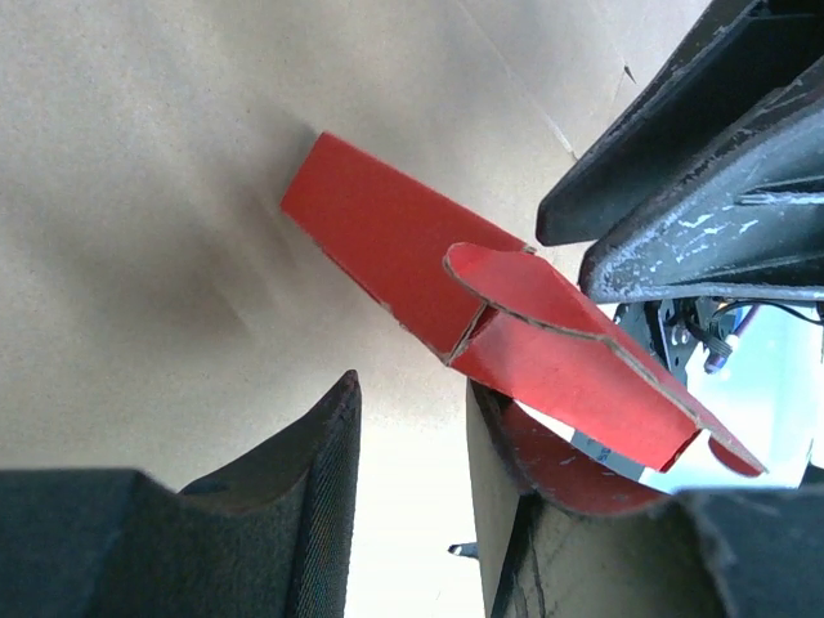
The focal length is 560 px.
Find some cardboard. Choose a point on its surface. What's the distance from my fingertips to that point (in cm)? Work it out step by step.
Where the fingertips would meet: pixel (417, 381), depth ≈ 14.9 cm
Cardboard: pixel (478, 296), depth ≈ 11.4 cm
Ahead = object depth - fingertip depth = 11.4 - 14.9 = -3.5 cm
Right of the fingertips ≈ 1.2 cm
Down from the fingertips ≈ -2.2 cm
Total distance = √(ahead² + right² + down²) = √((-3.5)² + 1.2² + (-2.2)²) = 4.3 cm
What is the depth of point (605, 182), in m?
0.138
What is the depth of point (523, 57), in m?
0.216
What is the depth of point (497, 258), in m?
0.118
